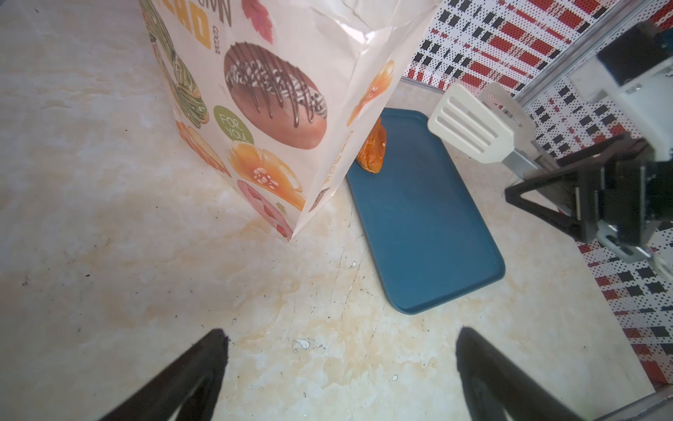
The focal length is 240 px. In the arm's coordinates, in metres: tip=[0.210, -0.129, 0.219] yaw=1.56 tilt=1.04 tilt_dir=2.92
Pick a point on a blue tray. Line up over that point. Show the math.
Blue tray: at (438, 258)
Spot straight below the gripper: (275, 354)
Gap right in the image: about 0.254 m
Gap up in the image: about 0.133 m
Image right, in the arm's axes = (cos(yaw), sin(yaw)) = (cos(1.56), sin(1.56)) = (0.011, 1.000)
Image up, in the arm's axes = (-sin(yaw), cos(yaw)) = (-1.000, 0.011)
Move = gap right * image right + gap up * image up = 0.254 * (0.011, 1.000) + 0.133 * (-1.000, 0.011) = (-0.130, 0.255) m
Goal = tip + move = (0.210, -0.129) + (-0.130, 0.255) = (0.080, 0.126) m
Distance to move = sqrt((-0.130)^2 + 0.255^2) = 0.286 m
Lined up before moving (within 0.02 m)? 0.286 >= 0.02, so no
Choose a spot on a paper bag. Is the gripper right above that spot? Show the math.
Paper bag: at (281, 73)
Spot straight below the gripper: (275, 354)
Gap right in the image: about -0.039 m (measured parallel to the ground, though from here the point appears right of the landing spot)
Gap up in the image: about 0.127 m
Image right, in the arm's axes = (cos(yaw), sin(yaw)) = (cos(1.56), sin(1.56)) = (0.011, 1.000)
Image up, in the arm's axes = (-sin(yaw), cos(yaw)) = (-1.000, 0.011)
Move = gap right * image right + gap up * image up = -0.039 * (0.011, 1.000) + 0.127 * (-1.000, 0.011) = (-0.127, -0.038) m
Goal = tip + move = (0.210, -0.129) + (-0.127, -0.038) = (0.083, -0.167) m
Distance to move = sqrt((-0.127)^2 + (-0.038)^2) = 0.133 m
Lined up (within 0.02 m)? 0.133 >= 0.02, so no
